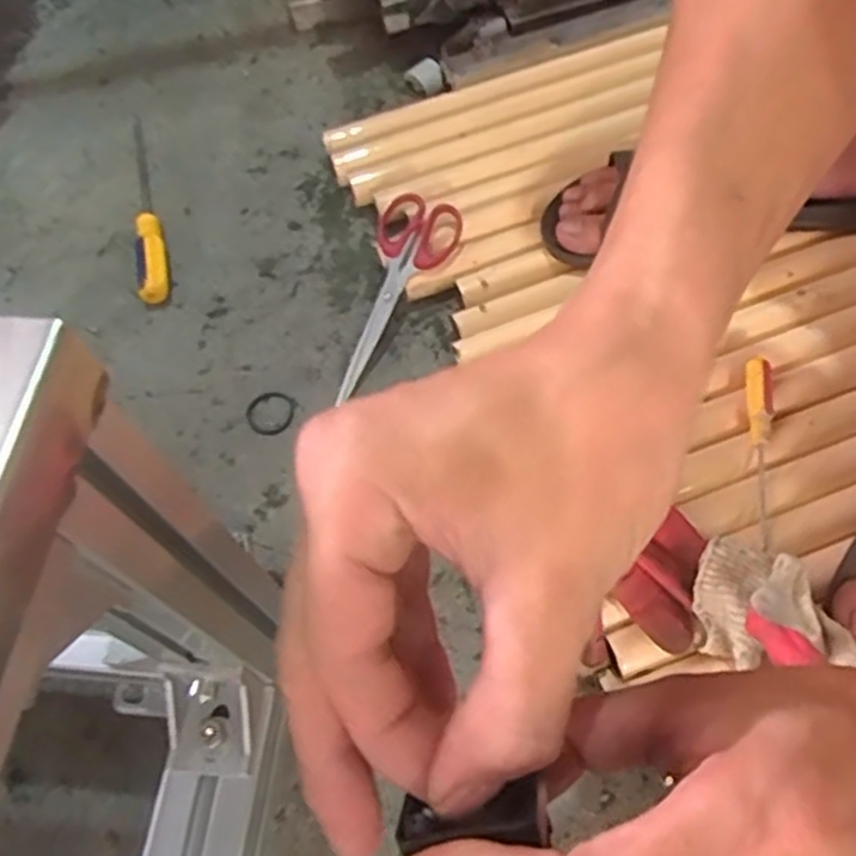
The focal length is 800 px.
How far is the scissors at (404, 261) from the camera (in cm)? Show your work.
Edge pixels: (462, 223), (335, 401)
Actual size parallel to the image plane ≈ 16.6 cm
Apparent size = √((462 − 335)² + (401 − 223)²) = 219 px
Depth = focal length × actual size ÷ apparent size = 800 × 16.6 ÷ 219 = 60.6 cm
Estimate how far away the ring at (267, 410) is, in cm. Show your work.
Edge pixels: (244, 413), (295, 413)
Actual size parallel to the image plane ≈ 3.7 cm
Apparent size = 295 − 244 = 51 px
Depth = focal length × actual size ÷ apparent size = 800 × 3.7 ÷ 51 = 58.0 cm
